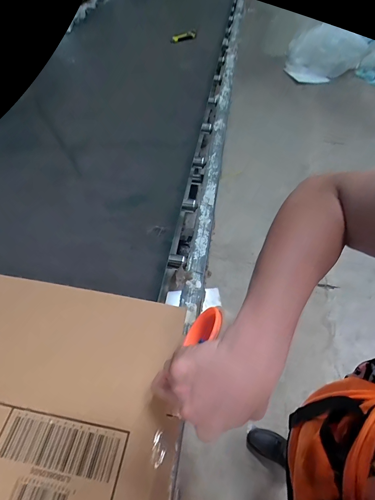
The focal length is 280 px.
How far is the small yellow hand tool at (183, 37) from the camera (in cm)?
149.8
